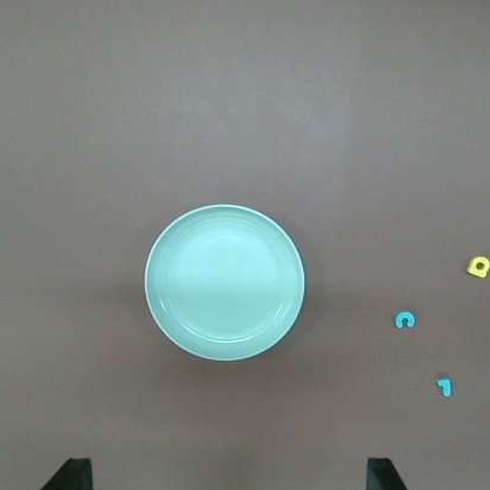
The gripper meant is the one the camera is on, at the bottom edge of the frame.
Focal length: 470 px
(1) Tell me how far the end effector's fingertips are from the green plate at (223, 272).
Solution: The gap is 0.440 m.
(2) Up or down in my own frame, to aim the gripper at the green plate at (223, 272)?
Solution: The gripper should go up.
